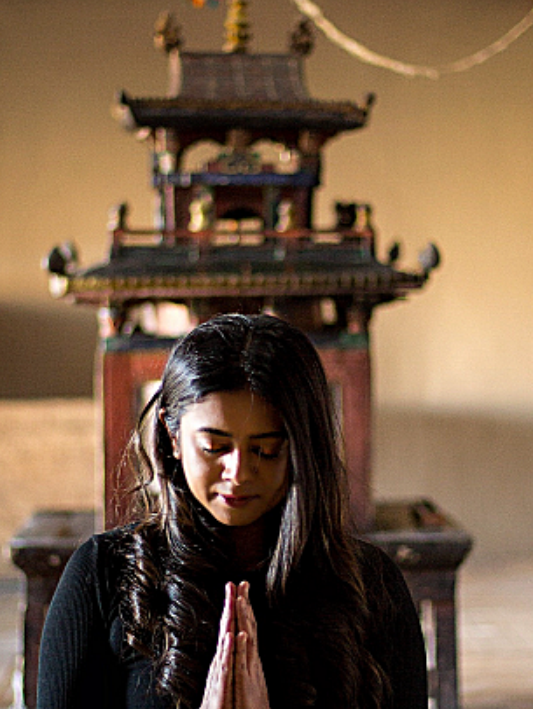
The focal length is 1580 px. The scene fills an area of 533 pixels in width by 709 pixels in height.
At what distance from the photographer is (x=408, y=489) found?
6.64 metres

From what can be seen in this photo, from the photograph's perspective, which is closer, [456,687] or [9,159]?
[456,687]

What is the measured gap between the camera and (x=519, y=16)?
666 cm

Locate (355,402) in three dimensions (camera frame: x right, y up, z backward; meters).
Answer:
(0.21, -0.11, -3.70)

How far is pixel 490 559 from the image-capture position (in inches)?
257

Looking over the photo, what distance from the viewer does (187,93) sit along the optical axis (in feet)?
12.6

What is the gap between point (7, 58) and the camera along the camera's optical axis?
6531 millimetres

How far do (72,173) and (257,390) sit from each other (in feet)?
15.7

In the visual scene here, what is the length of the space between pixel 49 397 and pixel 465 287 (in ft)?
5.92

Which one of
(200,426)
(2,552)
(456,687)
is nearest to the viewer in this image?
(200,426)

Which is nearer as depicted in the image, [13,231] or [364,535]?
[364,535]

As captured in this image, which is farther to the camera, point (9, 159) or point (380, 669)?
point (9, 159)

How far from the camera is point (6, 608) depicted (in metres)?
5.61

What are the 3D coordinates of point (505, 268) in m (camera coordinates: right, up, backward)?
(1.01, 0.36, -6.70)

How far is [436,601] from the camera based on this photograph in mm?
3521

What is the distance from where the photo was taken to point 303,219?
3.87m

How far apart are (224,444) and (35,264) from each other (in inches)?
188

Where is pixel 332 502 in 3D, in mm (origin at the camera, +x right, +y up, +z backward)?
(82, -182, -1934)

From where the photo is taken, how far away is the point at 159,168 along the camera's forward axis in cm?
389

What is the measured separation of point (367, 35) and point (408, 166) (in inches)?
21.9

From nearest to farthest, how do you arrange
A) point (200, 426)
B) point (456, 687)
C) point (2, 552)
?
point (200, 426), point (456, 687), point (2, 552)

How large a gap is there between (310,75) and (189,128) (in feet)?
9.33

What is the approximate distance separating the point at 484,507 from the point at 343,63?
1.94 meters
